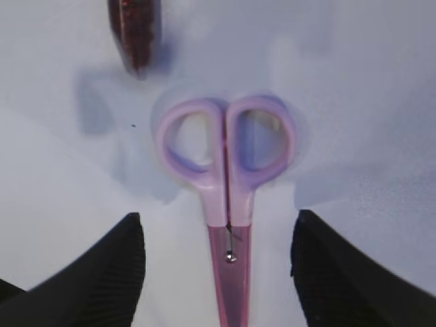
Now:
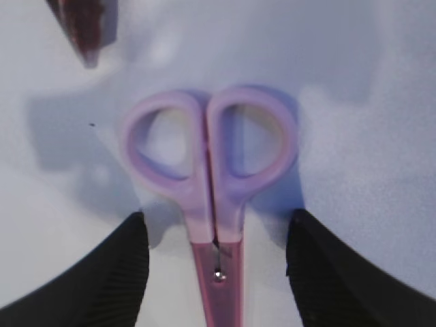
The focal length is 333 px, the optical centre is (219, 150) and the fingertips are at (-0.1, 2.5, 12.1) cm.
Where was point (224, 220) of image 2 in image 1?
[236, 207]
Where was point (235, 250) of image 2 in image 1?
[245, 233]
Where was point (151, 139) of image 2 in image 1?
[180, 138]
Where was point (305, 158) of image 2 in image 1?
[305, 156]
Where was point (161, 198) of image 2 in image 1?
[184, 188]
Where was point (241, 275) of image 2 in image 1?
[249, 257]
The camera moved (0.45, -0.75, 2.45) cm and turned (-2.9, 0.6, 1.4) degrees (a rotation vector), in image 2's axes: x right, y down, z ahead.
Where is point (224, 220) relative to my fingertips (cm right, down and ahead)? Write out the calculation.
In image 1: (236, 207)
Lens distortion: small
Corrected for the turn = (236, 207) rotated by (2.9, -0.6, -1.4) degrees = (234, 189)
Parallax in y = 189 − 220 = -31 px
Pixels from centre = 189 − 150 = 39 px
Depth = (focal length × move down − pixels from centre × move ahead) ÷ parallax = (333 × (-0.75) − 39 × 2.45) ÷ (-31) = (-249.75 − 95.55) ÷ (-31) = -345.3 ÷ (-31) = 11.1 cm
Right of the camera = (x − centre x) × depth ÷ focal length = (224 − 219) × 11.1 ÷ 333 = 0.2 cm
Down from the camera = (y − centre y) × depth ÷ focal length = (220 − 150) × 11.1 ÷ 333 = 2.3 cm
Offset = (right, down, depth) − fingertips = (0.2, 2.3, 11.1) − (-0.1, 2.5, 12.1) = (0.3, -0.2, -1.0) cm
Between the fingers? yes
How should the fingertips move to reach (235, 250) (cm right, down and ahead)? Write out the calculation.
In image 1: (245, 233)
Lens distortion: small
Corrected for the turn = (245, 233) rotated by (2.9, -0.6, -1.4) degrees = (243, 215)
Parallax in y = 215 − 250 = -35 px
Pixels from centre = 215 − 150 = 65 px
Depth = (focal length × move down − pixels from centre × move ahead) ÷ parallax = (333 × (-0.75) − 65 × 2.45) ÷ (-35) = (-249.75 − 159.25) ÷ (-35) = -409 ÷ (-35) = 11.7 cm
Right of the camera = (x − centre x) × depth ÷ focal length = (235 − 219) × 11.7 ÷ 333 = 0.6 cm
Down from the camera = (y − centre y) × depth ÷ focal length = (250 − 150) × 11.7 ÷ 333 = 3.5 cm
Offset = (right, down, depth) − fingertips = (0.6, 3.5, 11.7) − (-0.1, 2.5, 12.1) = (0.7, 1.0, -0.4) cm
Between the fingers? yes
